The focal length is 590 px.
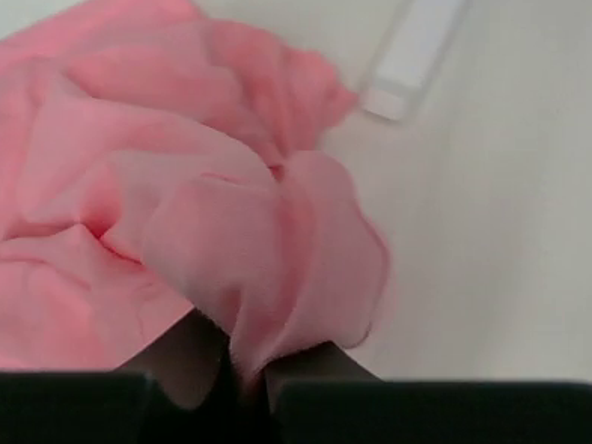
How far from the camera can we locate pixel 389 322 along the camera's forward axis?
33.8 centimetres

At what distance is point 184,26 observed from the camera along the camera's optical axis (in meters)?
0.367

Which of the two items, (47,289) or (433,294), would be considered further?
(433,294)

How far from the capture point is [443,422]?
0.034 m

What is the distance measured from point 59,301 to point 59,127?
10.8 centimetres

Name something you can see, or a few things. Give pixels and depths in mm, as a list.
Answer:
- shirt [113,191]: 306 mm

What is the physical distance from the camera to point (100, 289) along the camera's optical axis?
0.961 ft

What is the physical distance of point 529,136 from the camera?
35.5 cm

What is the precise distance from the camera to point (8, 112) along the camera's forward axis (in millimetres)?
379

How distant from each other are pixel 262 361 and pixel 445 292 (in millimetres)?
267

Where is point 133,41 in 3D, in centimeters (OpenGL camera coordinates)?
(-10.3, 11.4, -36.2)

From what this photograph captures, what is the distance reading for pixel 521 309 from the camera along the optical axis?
13.08 inches

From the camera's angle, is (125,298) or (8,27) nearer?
(125,298)

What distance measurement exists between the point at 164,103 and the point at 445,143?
0.559 feet

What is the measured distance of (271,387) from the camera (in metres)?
0.074

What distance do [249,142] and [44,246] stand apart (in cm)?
12.8

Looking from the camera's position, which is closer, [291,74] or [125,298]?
[125,298]

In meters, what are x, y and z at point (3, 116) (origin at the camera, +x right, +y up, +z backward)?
(-0.196, 0.071, -0.379)
